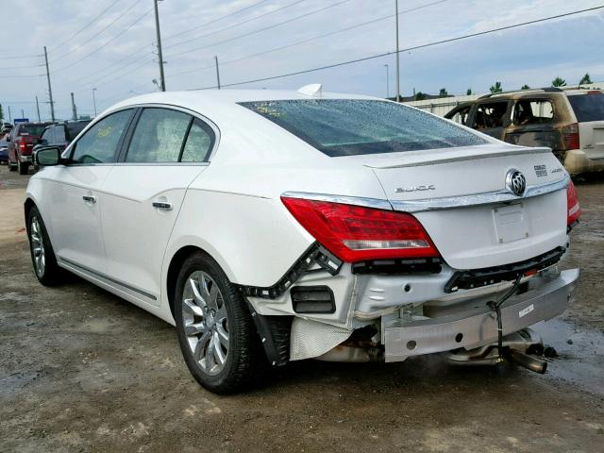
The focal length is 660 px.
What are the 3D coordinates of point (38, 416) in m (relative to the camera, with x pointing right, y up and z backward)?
(-1.33, -0.96, -3.32)

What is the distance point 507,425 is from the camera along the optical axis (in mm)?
3055

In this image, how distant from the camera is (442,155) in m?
3.04

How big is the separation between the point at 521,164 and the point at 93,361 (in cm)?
275

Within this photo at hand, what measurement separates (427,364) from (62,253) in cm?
308

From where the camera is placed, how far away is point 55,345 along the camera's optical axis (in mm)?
4406

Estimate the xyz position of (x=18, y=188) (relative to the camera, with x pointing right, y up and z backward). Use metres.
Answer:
(-7.55, 1.02, -17.59)

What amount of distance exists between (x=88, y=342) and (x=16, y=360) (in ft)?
1.55

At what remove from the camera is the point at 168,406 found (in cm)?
339

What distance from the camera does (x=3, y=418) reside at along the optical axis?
3.31 meters

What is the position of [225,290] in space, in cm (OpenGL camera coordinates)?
(-37, -31, -321)

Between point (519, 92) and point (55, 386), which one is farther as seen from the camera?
point (519, 92)

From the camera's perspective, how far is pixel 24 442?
10.1 ft

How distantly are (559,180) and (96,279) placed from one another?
3173 mm

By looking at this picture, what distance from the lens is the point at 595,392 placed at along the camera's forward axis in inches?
133

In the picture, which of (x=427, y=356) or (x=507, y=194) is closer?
(x=507, y=194)

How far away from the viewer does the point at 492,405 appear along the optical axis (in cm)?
327

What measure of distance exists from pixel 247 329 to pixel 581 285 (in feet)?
10.8

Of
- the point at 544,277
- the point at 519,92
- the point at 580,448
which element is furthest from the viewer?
the point at 519,92

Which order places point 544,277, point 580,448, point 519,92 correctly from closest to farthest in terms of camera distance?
1. point 580,448
2. point 544,277
3. point 519,92

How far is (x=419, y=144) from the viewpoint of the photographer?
11.3ft

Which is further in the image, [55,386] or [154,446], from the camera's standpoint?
[55,386]

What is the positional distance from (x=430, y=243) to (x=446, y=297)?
0.26 m
